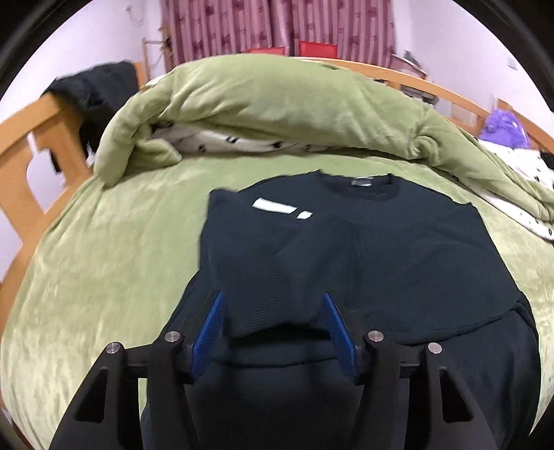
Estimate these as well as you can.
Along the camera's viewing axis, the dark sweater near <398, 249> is 26 cm out.
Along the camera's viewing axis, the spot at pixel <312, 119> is 39 cm out.
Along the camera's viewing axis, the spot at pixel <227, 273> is 21 cm out.
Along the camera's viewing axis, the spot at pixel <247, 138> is 45 cm out.
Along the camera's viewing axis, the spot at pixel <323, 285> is 20 cm out.
